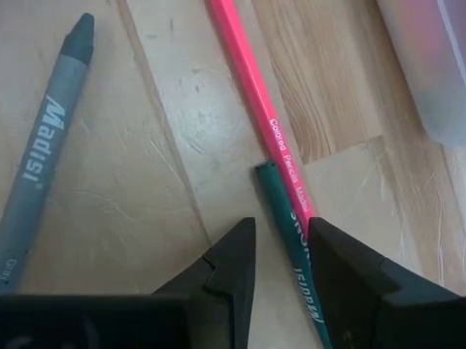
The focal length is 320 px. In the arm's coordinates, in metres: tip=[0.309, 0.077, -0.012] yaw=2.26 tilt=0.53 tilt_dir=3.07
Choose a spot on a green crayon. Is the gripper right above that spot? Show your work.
Green crayon: pixel (292, 242)
Where the gripper would land: (276, 229)
Offset right in the image ≈ 0.006 m
Offset up in the image ≈ -0.005 m
Image right, in the arm's axes = (cos(yaw), sin(yaw)) = (cos(2.26), sin(2.26)) = (-0.636, 0.772)
Image up, in the arm's axes = (-sin(yaw), cos(yaw)) = (-0.772, -0.636)
Move = offset right · image right + offset up · image up = 0.006 · (-0.636, 0.772) + (-0.005) · (-0.772, -0.636) = (0.000, 0.008) m
Target = tip + move = (0.309, 0.077) + (0.000, 0.008) = (0.309, 0.085) m
Length of the move = √(0.000² + 0.008²) = 0.008 m
Lined up (within 0.02 m)? 0.008 < 0.02, so yes
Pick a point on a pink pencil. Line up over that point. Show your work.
Pink pencil: pixel (251, 87)
Where the gripper would land: (276, 229)
Offset right in the image ≈ -0.008 m
Offset up in the image ≈ 0.051 m
Image right, in the arm's axes = (cos(yaw), sin(yaw)) = (cos(2.26), sin(2.26)) = (-0.636, 0.772)
Image up, in the arm's axes = (-sin(yaw), cos(yaw)) = (-0.772, -0.636)
Move = offset right · image right + offset up · image up = -0.008 · (-0.636, 0.772) + 0.051 · (-0.772, -0.636) = (-0.034, -0.039) m
Target = tip + move = (0.309, 0.077) + (-0.034, -0.039) = (0.275, 0.038) m
Length of the move = √((-0.034)² + (-0.039)²) = 0.052 m
Lined up before moving (within 0.02 m)? 0.052 ≥ 0.02, so no
